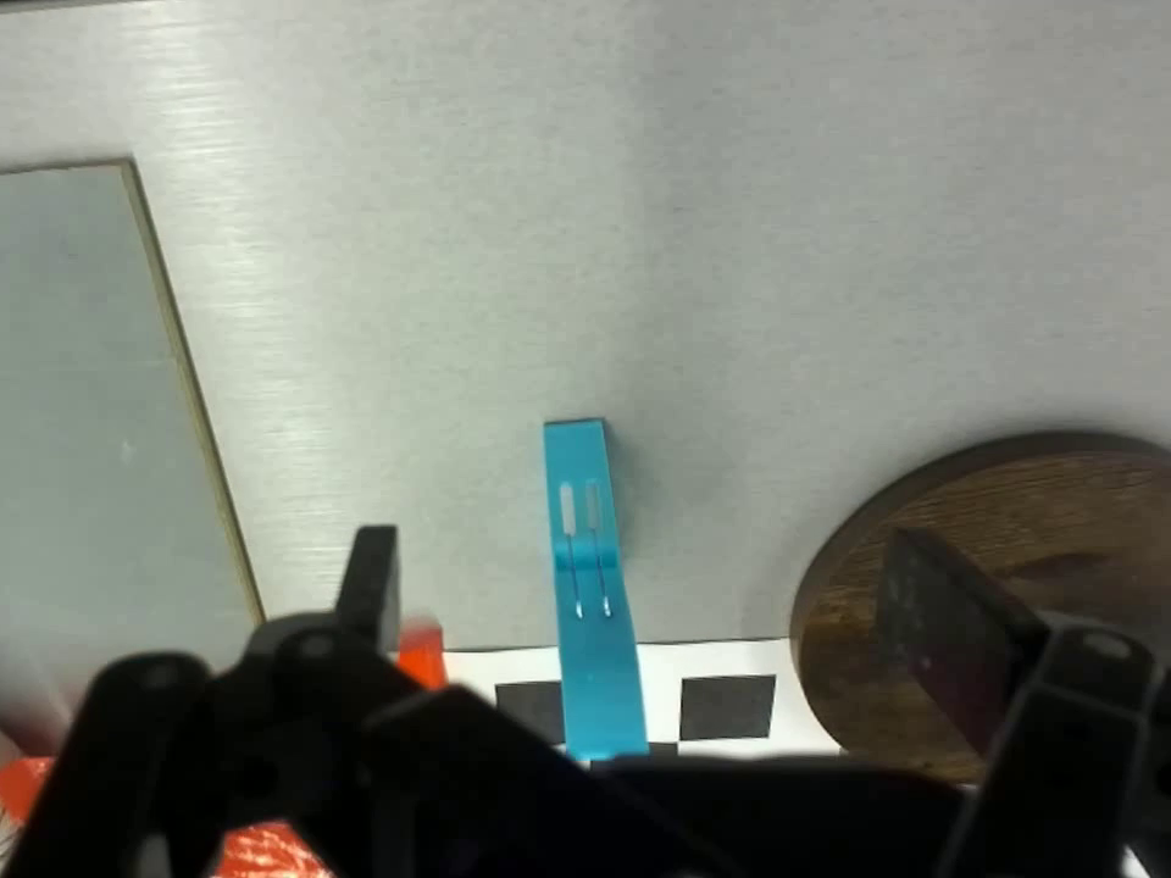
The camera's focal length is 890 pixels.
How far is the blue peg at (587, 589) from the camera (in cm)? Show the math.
Actual size ≈ 2.2 cm
Endpoints: (554, 593), (625, 586)
Apparent size = sqrt((625 - 554)^2 + (593 - 586)^2) = 71 px
Depth = focal length * actual size / apparent size = 890 * 2.2 / 71 = 27.6 cm
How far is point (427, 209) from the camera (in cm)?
29.0
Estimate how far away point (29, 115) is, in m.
0.288
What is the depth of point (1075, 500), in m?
0.309
